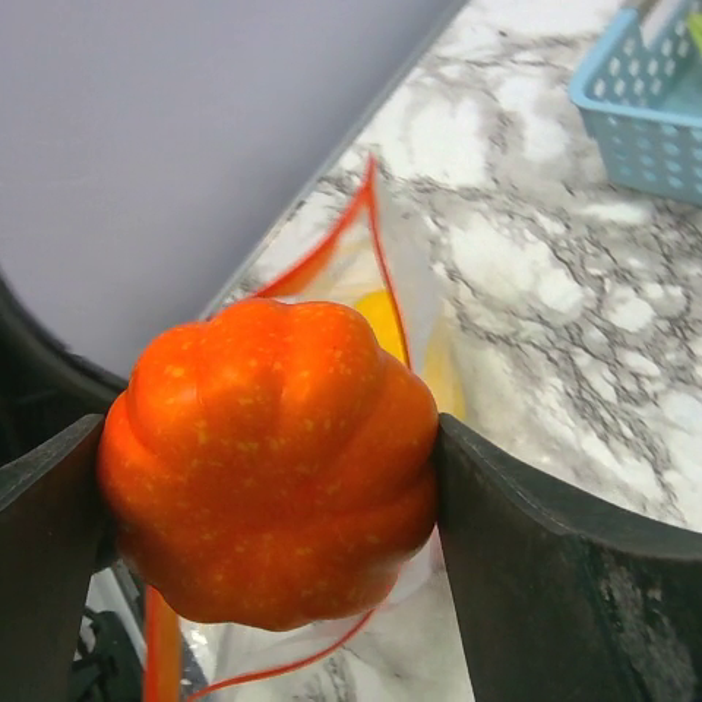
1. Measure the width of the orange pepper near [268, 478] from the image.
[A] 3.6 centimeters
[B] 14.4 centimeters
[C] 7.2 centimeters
[C]
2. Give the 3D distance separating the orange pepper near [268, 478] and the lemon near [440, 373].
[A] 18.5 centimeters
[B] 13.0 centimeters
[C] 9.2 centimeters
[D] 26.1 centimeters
[D]
